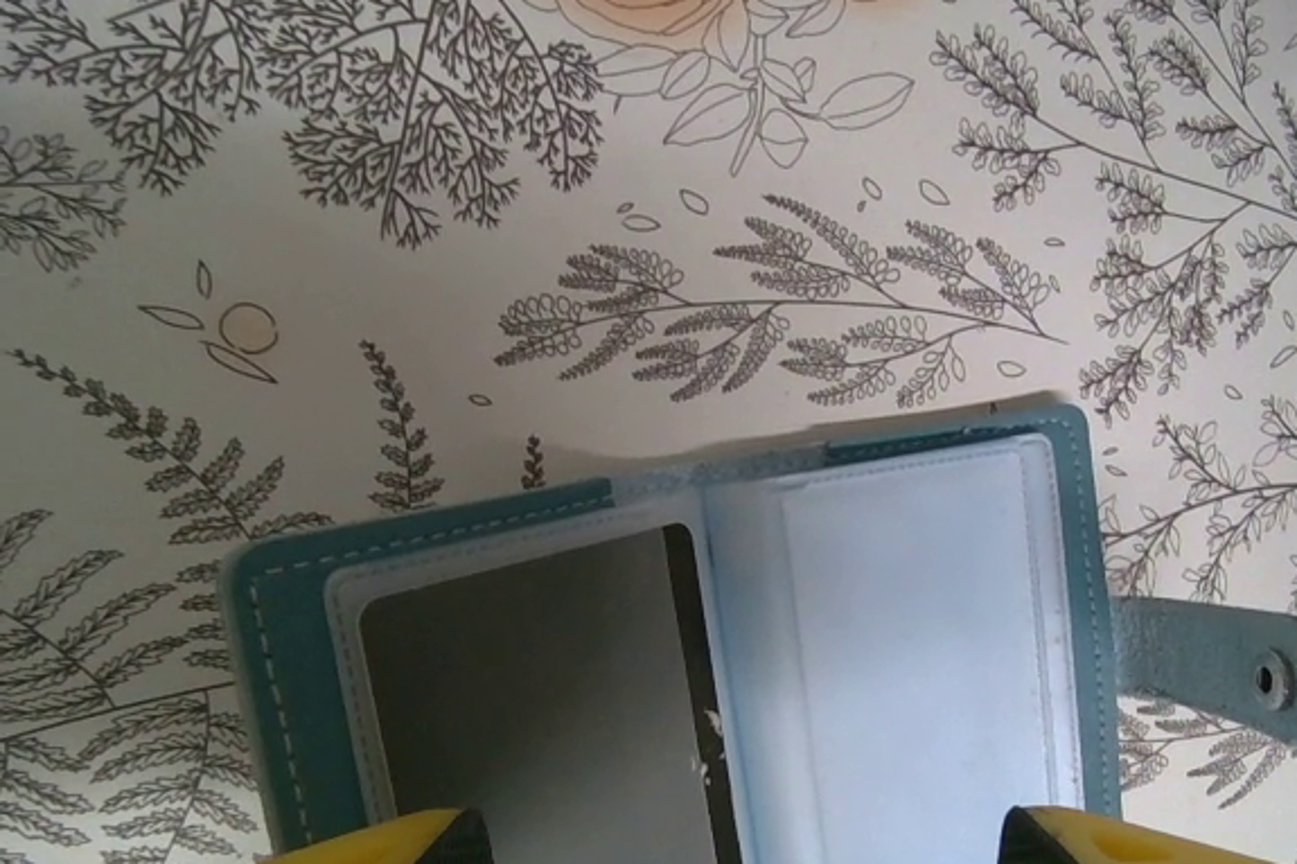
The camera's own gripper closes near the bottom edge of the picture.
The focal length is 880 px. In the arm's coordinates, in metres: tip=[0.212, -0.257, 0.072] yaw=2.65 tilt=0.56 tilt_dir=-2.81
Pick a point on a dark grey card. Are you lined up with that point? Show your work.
Dark grey card: at (544, 693)
Going straight down, the gripper lands at: (637, 745)
Gap right in the image ~ -0.015 m
Gap up in the image ~ 0.010 m
Image right, in the arm's axes = (cos(yaw), sin(yaw)) = (cos(2.65), sin(2.65)) = (-0.882, 0.472)
Image up, in the arm's axes = (-sin(yaw), cos(yaw)) = (-0.472, -0.882)
Move = gap right * image right + gap up * image up = -0.015 * (-0.882, 0.472) + 0.010 * (-0.472, -0.882) = (0.009, -0.016) m
Target = tip + move = (0.212, -0.257) + (0.009, -0.016) = (0.221, -0.273) m
Length of the move = sqrt(0.009**2 + (-0.016)**2) = 0.018 m
Lined up (within 0.02 m)? 0.018 < 0.02, so yes
